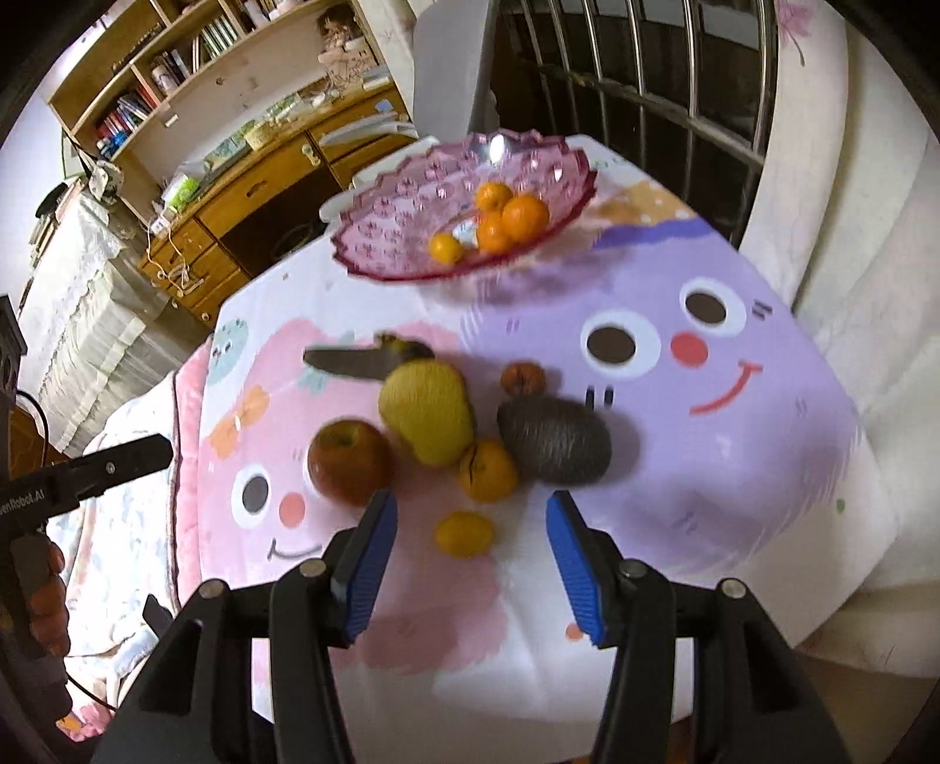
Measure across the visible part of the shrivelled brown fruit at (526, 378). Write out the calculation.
Physical span ≈ 3.2 cm
Edges: (501, 380), (545, 377)
Span in pixels = √((545 - 501)² + (380 - 377)²) = 44 px
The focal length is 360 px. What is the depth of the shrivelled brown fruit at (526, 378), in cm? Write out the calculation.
Distance = focal length × physical span / span in pixels = 360 × 3.2 / 44 = 26.2 cm
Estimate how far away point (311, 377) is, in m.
0.352
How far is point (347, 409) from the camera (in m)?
0.319
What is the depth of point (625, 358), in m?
0.264
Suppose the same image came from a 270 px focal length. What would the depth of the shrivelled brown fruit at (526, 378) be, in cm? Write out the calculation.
Distance = focal length × physical span / span in pixels = 270 × 3.2 / 44 = 19.6 cm
